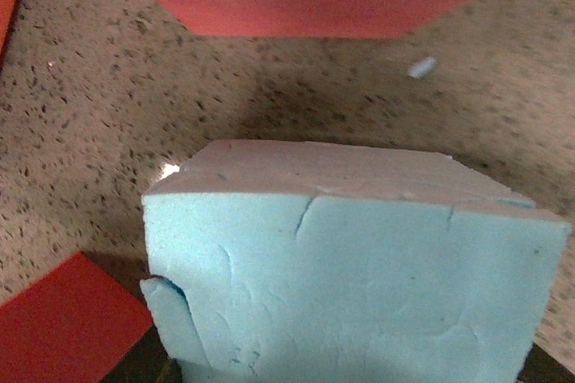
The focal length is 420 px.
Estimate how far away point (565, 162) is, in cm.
13.1
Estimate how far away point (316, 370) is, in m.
0.067
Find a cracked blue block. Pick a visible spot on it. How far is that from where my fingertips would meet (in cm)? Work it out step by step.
Where the fingertips would meet: pixel (323, 282), depth: about 10.2 cm
Cracked blue block: pixel (348, 297), depth: about 6.3 cm
Forward = object depth - fingertip depth = 6.3 - 10.2 = -3.9 cm
Right of the fingertips: about 0.0 cm
Down from the fingertips: about -0.5 cm
Distance = sqrt(forward^2 + right^2 + down^2) = sqrt((-3.9)^2 + 0.0^2 + (-0.5)^2) = 3.9 cm
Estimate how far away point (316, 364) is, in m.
0.066
